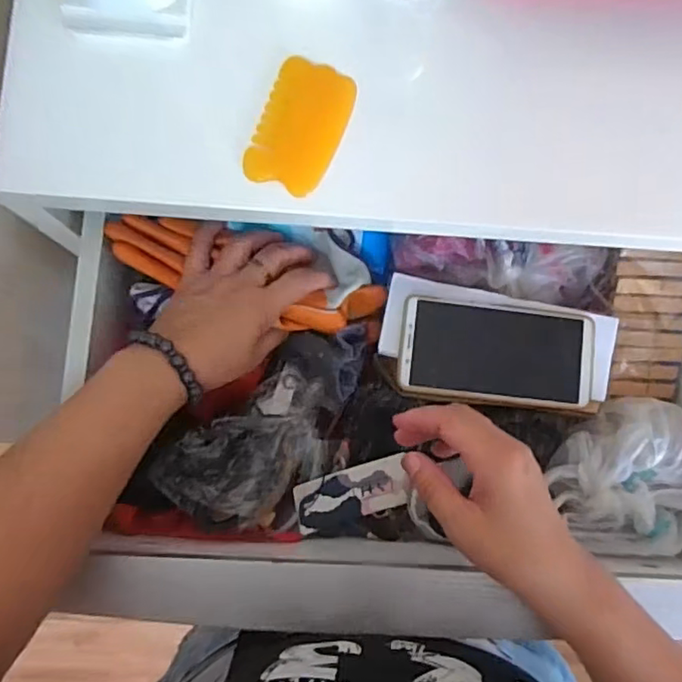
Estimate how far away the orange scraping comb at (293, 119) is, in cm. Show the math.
Endpoints: (327, 65), (277, 184)
Real size ≈ 8.7 cm
Apparent size = √((327 - 277)² + (184 - 65)²) = 129 px
Focal length ≈ 600 px
Distance from the camera = focal length × real size / apparent size = 600 × 8.7 / 129 = 40.5 cm
